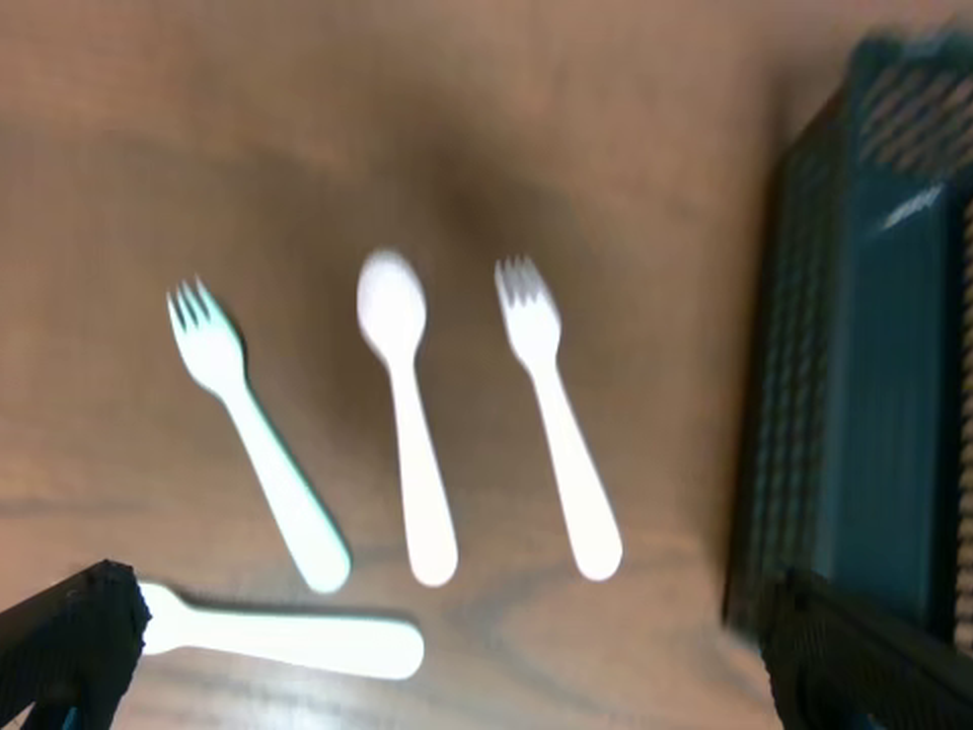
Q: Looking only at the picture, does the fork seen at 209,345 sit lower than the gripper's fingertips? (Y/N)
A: N
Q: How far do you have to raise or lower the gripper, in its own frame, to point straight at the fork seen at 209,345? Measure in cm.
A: down by 5.5 centimetres
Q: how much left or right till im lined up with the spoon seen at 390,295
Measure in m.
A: left by 0.026 metres
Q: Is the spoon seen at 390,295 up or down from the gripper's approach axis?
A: down
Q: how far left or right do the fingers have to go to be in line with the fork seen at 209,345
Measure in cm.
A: left by 10.9 centimetres
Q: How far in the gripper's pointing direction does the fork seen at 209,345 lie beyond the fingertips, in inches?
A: 8.3 inches
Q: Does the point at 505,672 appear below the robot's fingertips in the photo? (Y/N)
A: Y
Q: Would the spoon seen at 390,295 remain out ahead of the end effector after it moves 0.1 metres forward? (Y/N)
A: Y
